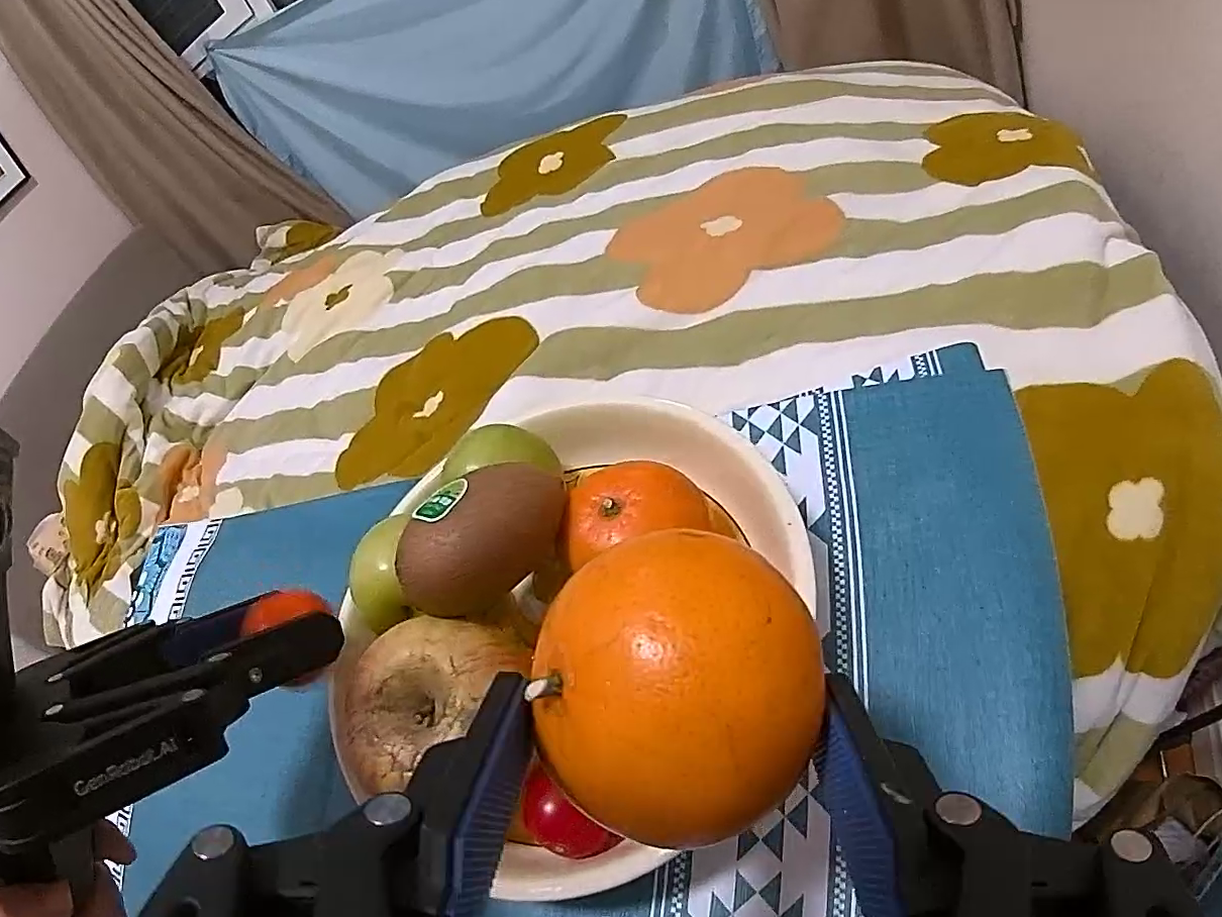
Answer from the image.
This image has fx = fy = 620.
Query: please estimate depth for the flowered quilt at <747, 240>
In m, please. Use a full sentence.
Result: The depth of the flowered quilt at <747, 240> is 0.650 m.
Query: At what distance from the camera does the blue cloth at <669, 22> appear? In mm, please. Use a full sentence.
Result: The distance from the camera to the blue cloth at <669, 22> is 1015 mm.
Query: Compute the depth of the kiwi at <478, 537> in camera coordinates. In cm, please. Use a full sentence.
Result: The range from the camera to the kiwi at <478, 537> is 18.6 cm.
